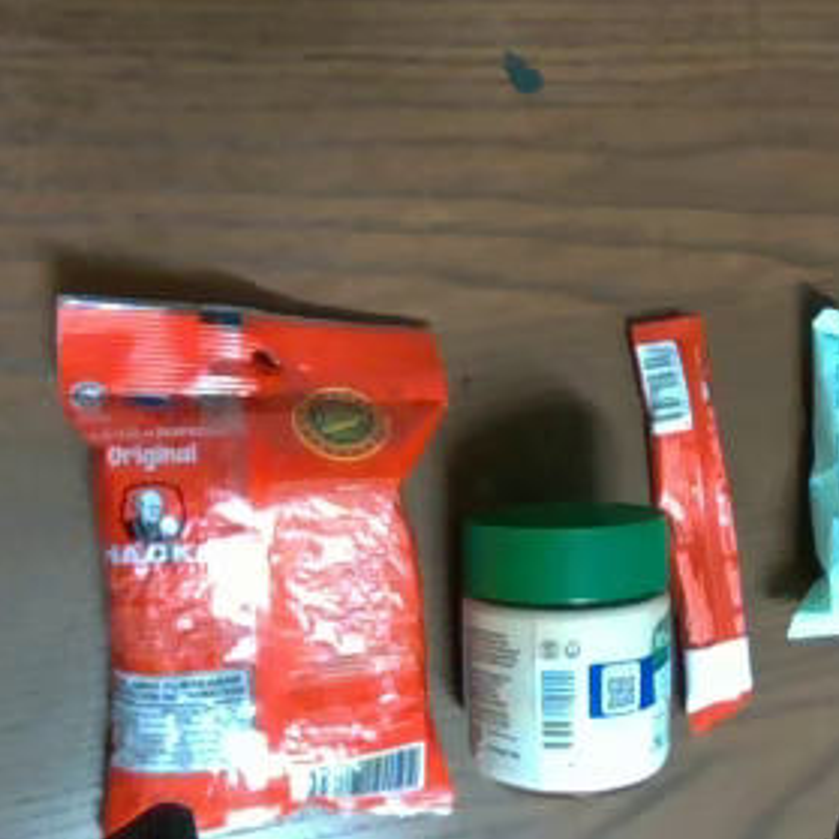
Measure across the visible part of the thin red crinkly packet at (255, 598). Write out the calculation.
Physical size ≈ 15.6 cm
Edges: (251, 311), (259, 822)
Size in pixels = √((259 - 251)² + (822 - 311)²) = 511 px
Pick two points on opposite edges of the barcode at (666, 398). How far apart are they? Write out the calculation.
Physical size ≈ 3.2 cm
Edges: (656, 344), (672, 430)
Size in pixels = √((672 - 656)² + (430 - 344)²) = 87 px
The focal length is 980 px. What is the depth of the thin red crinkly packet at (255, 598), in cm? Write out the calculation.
Depth = focal length · physical size / size in pixels = 980 · 15.6 / 511 = 29.9 cm
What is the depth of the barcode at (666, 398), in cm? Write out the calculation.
Depth = focal length · physical size / size in pixels = 980 · 3.2 / 87 = 36.0 cm
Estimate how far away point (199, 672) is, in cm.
28.4
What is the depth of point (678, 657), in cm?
38.1
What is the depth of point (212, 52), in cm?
29.4
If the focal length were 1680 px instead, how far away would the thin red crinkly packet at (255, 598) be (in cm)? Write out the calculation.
Depth = focal length · physical size / size in pixels = 1680 · 15.6 / 511 = 51.3 cm
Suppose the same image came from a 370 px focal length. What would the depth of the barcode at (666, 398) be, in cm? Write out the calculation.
Depth = focal length · physical size / size in pixels = 370 · 3.2 / 87 = 13.6 cm
